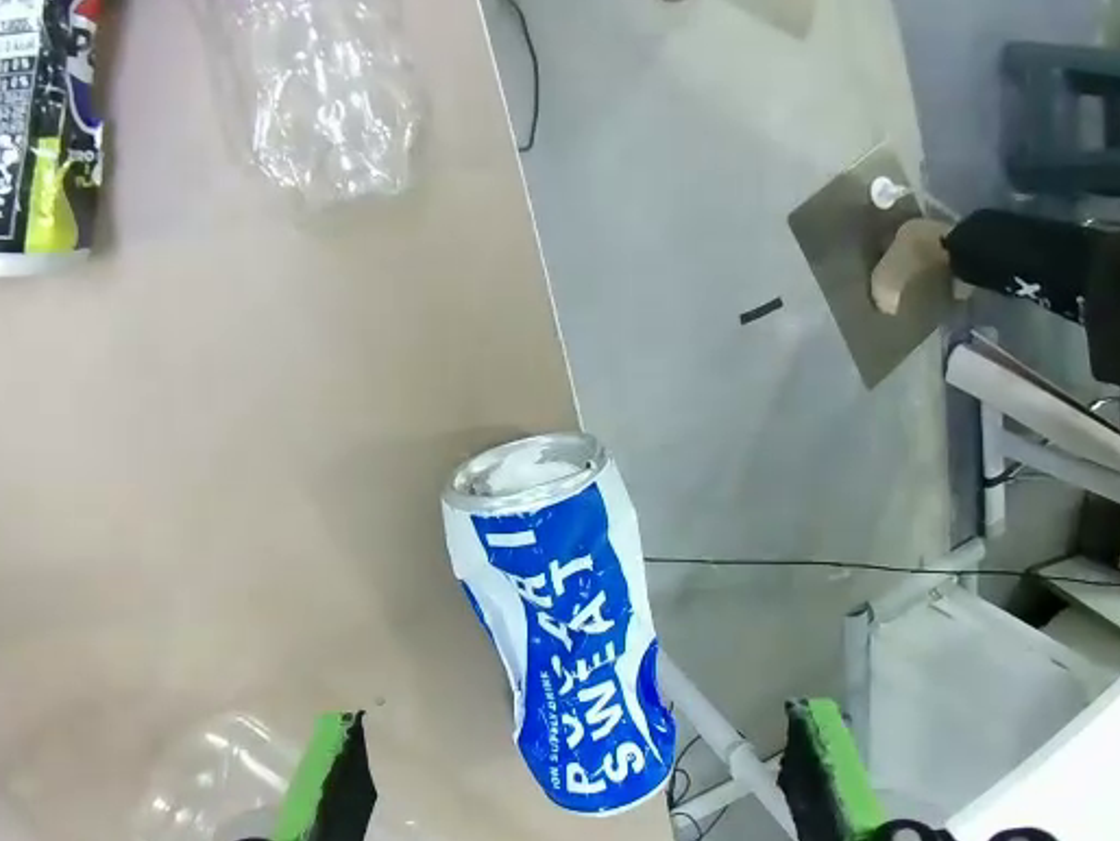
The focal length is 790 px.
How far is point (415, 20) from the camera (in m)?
0.20
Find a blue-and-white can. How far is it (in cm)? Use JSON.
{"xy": [541, 515], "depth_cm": 21.5}
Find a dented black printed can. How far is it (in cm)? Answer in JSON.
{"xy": [11, 162], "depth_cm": 14.0}
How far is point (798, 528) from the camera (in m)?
1.43
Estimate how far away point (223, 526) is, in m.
0.23
